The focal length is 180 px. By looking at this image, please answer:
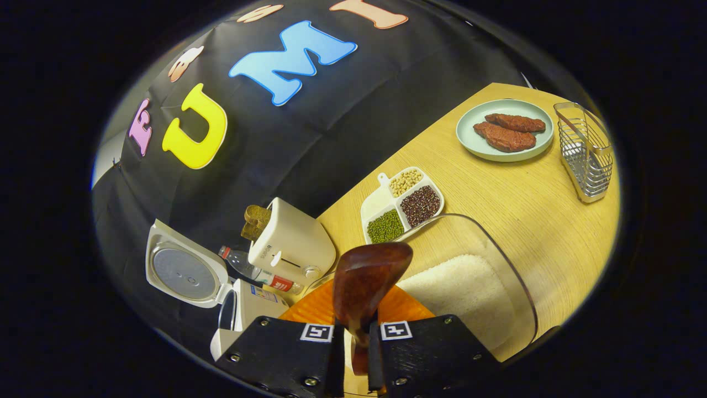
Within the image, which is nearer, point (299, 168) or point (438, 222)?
point (438, 222)

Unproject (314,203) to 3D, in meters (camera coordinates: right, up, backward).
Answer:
(-0.134, -0.002, -0.586)

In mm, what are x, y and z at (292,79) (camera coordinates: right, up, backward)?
(-180, 405, -379)

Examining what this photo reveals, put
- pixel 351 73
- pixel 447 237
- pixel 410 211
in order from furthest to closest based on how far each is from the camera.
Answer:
pixel 351 73 > pixel 410 211 > pixel 447 237

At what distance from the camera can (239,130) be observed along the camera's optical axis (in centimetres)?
42.8

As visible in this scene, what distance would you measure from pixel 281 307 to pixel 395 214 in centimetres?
30.3

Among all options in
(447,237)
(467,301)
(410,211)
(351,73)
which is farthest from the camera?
(351,73)

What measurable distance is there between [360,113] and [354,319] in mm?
530

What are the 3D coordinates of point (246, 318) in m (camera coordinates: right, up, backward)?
(-0.167, -0.204, -0.180)

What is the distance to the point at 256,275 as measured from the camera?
30.7 cm

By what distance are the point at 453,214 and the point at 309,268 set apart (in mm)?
270

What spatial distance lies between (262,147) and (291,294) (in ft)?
1.563

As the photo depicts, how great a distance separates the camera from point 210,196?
51.0cm

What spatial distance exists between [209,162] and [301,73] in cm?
44.4

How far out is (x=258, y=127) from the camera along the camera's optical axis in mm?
437

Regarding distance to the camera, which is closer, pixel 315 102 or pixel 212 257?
pixel 212 257

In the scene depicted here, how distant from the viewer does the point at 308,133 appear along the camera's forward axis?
1.556ft

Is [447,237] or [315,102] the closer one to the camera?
[447,237]

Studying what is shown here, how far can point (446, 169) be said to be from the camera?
12.14 inches

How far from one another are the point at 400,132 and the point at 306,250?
17.87 inches

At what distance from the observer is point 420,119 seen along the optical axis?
479mm

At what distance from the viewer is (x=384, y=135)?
19.76 inches

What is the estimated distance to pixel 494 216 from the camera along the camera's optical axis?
18.5 cm
